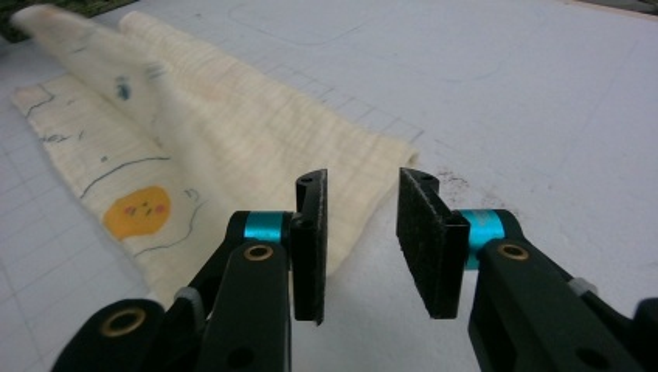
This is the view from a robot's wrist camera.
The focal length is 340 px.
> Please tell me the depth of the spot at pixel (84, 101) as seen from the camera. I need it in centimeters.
The depth is 26.0 centimeters.
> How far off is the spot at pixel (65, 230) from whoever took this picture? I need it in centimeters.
Around 17.7 centimeters.
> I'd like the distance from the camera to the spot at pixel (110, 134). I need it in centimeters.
It's roughly 22.9 centimeters from the lens.
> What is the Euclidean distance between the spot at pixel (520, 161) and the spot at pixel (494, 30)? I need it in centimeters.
Straight line: 17.2 centimeters.
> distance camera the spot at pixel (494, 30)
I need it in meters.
Looks like 0.300 meters.
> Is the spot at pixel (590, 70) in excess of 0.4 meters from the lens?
No
